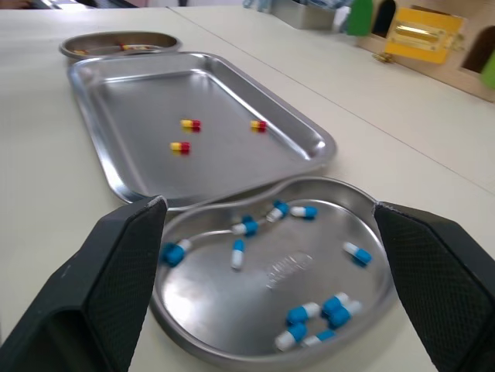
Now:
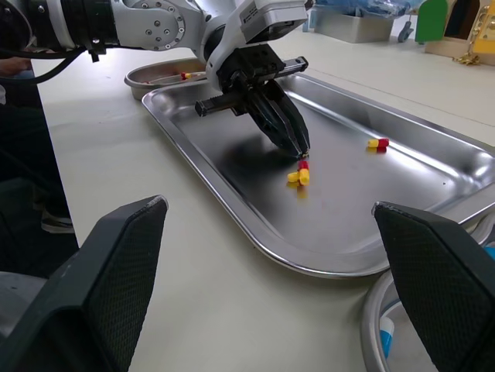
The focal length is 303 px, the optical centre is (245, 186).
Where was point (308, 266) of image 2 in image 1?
hidden
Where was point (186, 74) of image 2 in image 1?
[124, 46]
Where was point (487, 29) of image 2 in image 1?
[394, 33]
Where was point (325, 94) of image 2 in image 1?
[235, 78]
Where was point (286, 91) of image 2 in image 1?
[206, 72]
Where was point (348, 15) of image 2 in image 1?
[295, 2]
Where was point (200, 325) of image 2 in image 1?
[64, 242]
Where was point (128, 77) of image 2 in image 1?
[63, 46]
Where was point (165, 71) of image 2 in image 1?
[106, 41]
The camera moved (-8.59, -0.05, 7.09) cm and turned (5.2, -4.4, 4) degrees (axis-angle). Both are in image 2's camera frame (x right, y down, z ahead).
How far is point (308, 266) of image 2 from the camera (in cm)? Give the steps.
Match in image 1: hidden, so can't triangulate
Depth by eye ~ 15.0 cm
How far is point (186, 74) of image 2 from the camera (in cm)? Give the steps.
Match in image 1: (124, 46)
Lens distortion: small
With the camera's turn undone = (124, 46) rotated by (-5.2, 4.4, -4) degrees = (146, 89)
Shift in x = 146 - 186 = -40 px
Pixels from centre = 146 - 245 = -99 px
Depth = (focal length * move right - pixels from centre * move ahead) / shift = (303 * (-8.59) - (-99) * 7.09) / (-40) = (-2602.77 - (-701.91)) / (-40) = -1900.86 / (-40) = 47.5 cm
